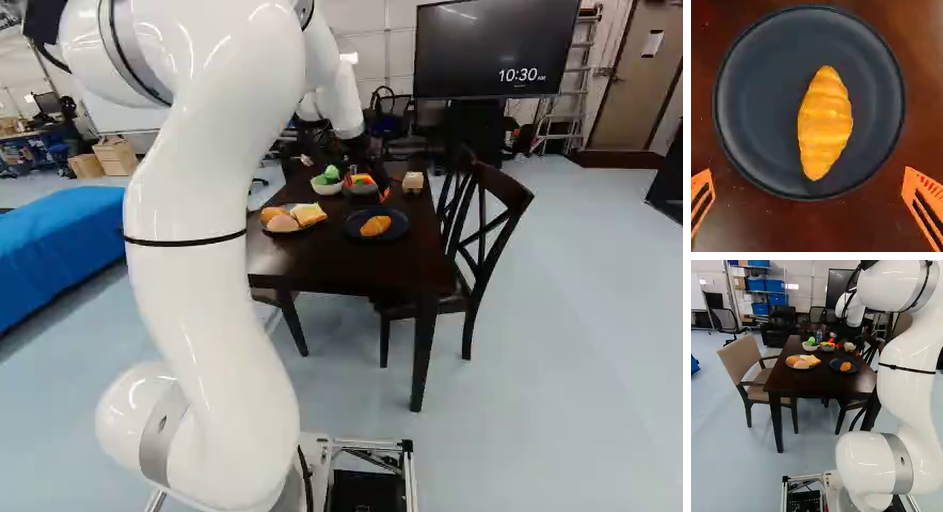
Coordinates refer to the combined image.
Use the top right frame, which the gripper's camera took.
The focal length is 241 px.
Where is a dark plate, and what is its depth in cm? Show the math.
Location: (753, 88)
Opposite edges: (808, 5), (808, 200)
Apparent size = 200 - 5 = 195 px
Physical size ~ 25.9 cm
Distance from the camera = focal length * physical size / apparent size = 241 * 25.9 / 195 = 32.0 cm
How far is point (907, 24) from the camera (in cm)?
32.0
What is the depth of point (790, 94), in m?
0.336
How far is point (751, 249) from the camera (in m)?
0.349
